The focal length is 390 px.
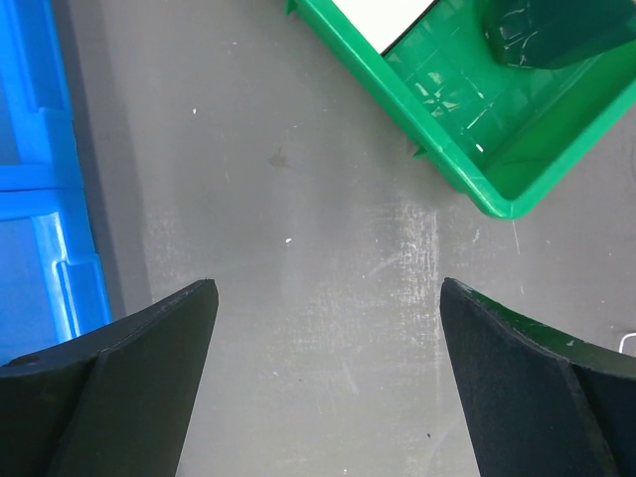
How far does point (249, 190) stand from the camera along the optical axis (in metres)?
0.27

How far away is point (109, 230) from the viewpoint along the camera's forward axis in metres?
0.26

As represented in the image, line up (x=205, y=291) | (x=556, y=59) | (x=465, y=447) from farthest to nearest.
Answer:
(x=465, y=447), (x=556, y=59), (x=205, y=291)

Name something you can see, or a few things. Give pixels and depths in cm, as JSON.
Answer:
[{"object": "green tray", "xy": [503, 208], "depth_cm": 22.2}]

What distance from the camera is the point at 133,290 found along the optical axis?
0.27 metres

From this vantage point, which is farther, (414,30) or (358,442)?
(358,442)

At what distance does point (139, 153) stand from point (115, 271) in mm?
81

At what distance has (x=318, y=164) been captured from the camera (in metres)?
0.27

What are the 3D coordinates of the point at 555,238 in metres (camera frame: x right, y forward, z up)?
(0.178, 0.296, 0.000)

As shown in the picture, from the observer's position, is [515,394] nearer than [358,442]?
Yes

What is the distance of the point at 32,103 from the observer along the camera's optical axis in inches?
7.70

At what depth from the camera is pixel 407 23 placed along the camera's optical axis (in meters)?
0.24

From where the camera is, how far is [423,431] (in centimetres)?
30.2

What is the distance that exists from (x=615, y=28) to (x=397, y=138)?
0.13 metres

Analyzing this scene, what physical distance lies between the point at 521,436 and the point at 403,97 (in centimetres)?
17.3

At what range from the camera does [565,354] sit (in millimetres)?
77

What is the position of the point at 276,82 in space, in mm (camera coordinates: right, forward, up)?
(-31, 260, 105)

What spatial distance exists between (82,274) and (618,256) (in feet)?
1.25
